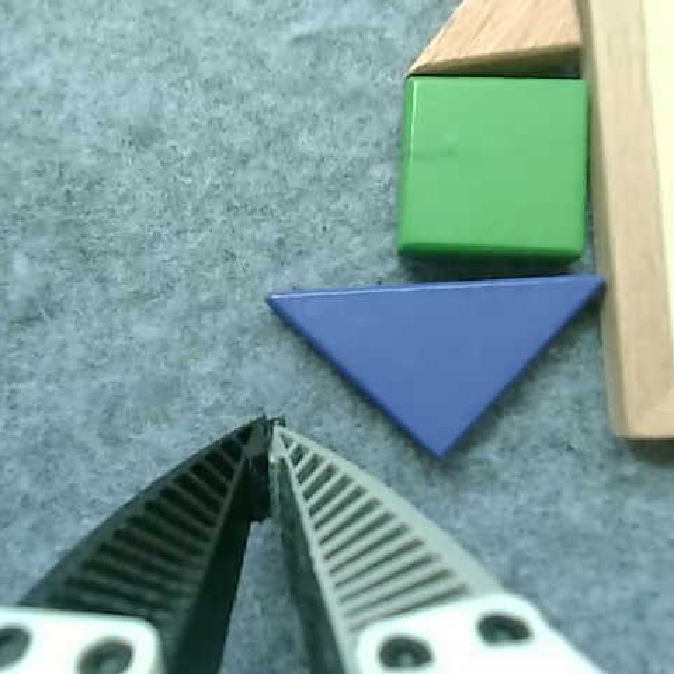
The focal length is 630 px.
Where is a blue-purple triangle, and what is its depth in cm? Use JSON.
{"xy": [443, 344], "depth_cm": 11.6}
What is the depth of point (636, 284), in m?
0.115
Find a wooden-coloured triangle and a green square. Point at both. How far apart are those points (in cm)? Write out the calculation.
Wooden-coloured triangle: at (510, 40), depth: about 11.9 cm
Green square: at (493, 166), depth: about 11.7 cm
Offset in the image plane: about 2.4 cm
Depth offset = 11.9 - 11.7 = 0.2 cm
Distance = sqrt(offset in the image plane^2 + depth offset^2) = sqrt(2.4^2 + 0.2^2) = 2.4 cm
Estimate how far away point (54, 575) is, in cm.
8.5
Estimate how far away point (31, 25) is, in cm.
13.6
